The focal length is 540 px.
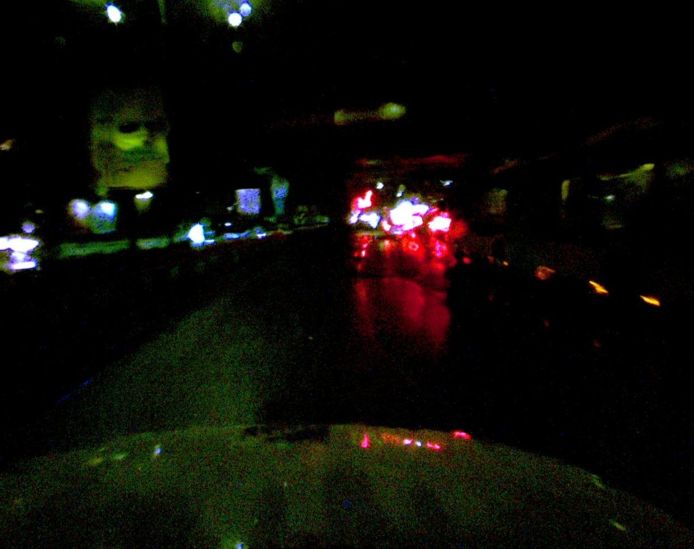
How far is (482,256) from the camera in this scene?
1631 centimetres

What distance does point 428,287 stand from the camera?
13219 mm

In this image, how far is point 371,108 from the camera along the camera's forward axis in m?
30.2

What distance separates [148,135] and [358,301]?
8326 mm

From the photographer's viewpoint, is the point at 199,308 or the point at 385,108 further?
the point at 385,108

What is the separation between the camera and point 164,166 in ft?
48.6

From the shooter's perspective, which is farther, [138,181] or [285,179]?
[285,179]

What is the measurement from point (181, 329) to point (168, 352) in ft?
4.02

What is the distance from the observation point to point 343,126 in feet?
101

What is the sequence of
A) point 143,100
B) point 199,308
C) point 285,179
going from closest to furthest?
point 199,308 < point 143,100 < point 285,179

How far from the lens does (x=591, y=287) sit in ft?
31.5

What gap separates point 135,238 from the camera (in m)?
51.8

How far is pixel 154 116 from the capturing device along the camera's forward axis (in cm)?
1460

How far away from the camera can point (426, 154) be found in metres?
31.7

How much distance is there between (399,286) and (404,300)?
2.40 m

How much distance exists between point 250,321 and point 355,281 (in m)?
6.04

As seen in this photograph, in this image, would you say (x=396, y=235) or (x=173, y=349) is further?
(x=396, y=235)

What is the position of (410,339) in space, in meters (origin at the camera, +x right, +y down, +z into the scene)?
(0.80, 0.83, 7.43)

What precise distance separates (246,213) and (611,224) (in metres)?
22.5

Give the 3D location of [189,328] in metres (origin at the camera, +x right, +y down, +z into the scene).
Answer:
(-2.30, 0.78, 7.78)

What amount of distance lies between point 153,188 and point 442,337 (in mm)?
10460

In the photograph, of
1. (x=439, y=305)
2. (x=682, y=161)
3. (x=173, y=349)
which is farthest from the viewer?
(x=439, y=305)

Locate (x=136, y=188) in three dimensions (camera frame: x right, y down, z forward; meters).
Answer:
(-6.06, -2.41, 14.85)
